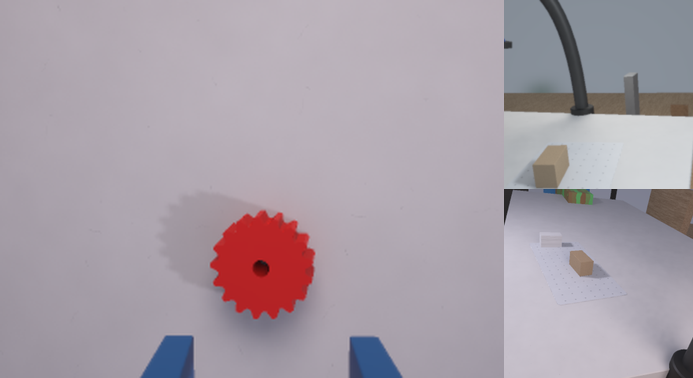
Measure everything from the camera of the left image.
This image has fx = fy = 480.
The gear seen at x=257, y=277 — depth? 25.8 centimeters
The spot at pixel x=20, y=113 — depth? 29.3 centimeters
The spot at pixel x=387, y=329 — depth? 27.0 centimeters
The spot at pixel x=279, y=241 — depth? 25.3 centimeters
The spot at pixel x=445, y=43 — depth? 24.2 centimeters
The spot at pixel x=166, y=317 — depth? 29.4 centimeters
